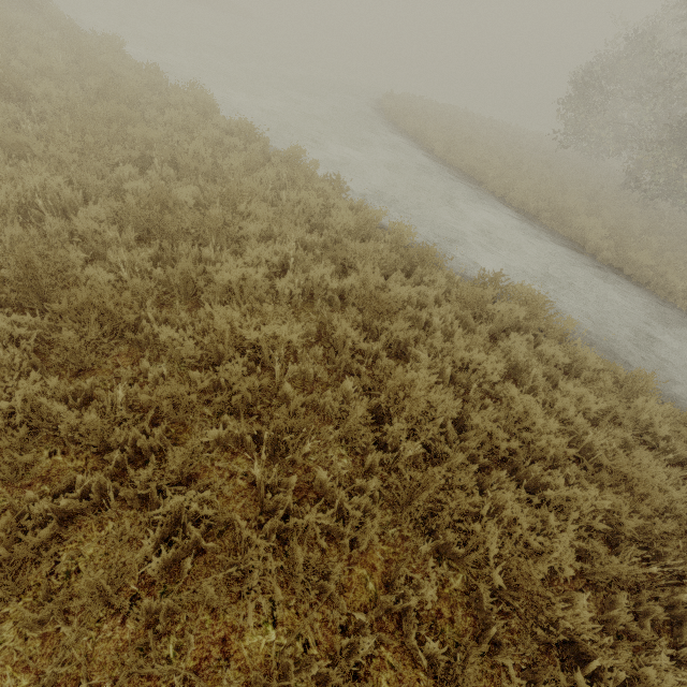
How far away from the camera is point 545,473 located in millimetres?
3645

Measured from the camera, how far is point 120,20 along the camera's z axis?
18625 millimetres

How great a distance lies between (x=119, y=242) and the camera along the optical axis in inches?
177

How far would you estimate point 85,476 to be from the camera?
8.38ft

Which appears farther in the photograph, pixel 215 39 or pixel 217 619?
pixel 215 39

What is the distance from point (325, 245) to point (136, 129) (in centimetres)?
431

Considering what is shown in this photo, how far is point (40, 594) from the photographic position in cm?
225

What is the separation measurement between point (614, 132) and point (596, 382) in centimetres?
2200

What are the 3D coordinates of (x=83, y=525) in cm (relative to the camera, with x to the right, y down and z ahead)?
(-194, 136, 256)

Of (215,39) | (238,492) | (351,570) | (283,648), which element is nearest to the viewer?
(283,648)

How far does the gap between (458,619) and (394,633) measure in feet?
1.82

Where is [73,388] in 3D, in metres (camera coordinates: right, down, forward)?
(-2.41, 0.40, 3.06)

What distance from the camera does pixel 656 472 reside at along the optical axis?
4254mm

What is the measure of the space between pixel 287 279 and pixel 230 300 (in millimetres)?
867

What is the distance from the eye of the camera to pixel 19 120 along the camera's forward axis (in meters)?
6.38

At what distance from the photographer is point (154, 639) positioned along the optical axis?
6.91 ft

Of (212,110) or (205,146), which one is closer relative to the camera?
(205,146)

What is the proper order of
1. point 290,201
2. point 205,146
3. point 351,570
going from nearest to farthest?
point 351,570 → point 290,201 → point 205,146

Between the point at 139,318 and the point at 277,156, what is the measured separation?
6469 mm

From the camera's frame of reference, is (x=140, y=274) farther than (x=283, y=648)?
Yes

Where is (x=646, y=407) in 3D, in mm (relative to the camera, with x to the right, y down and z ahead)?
(4162, 877, 4715)

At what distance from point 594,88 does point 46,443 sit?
24587 mm
